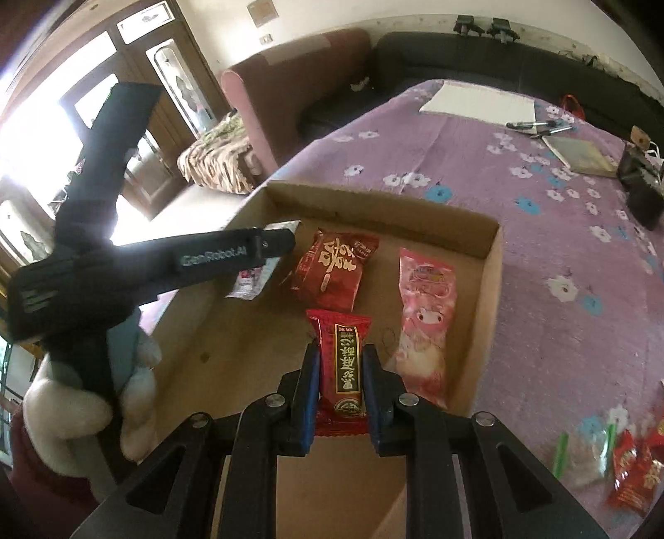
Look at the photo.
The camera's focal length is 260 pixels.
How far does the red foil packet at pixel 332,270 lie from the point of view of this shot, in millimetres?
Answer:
The camera is 164 mm from the red foil packet at pixel 332,270.
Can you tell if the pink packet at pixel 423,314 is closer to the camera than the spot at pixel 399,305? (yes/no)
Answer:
yes
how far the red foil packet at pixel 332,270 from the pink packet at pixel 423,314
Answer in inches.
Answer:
It's about 2.5 in.
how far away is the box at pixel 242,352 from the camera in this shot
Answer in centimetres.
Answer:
Maybe 17.2 cm.
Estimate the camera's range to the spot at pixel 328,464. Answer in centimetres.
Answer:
Roughly 11.9 cm.
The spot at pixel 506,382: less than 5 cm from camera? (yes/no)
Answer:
no
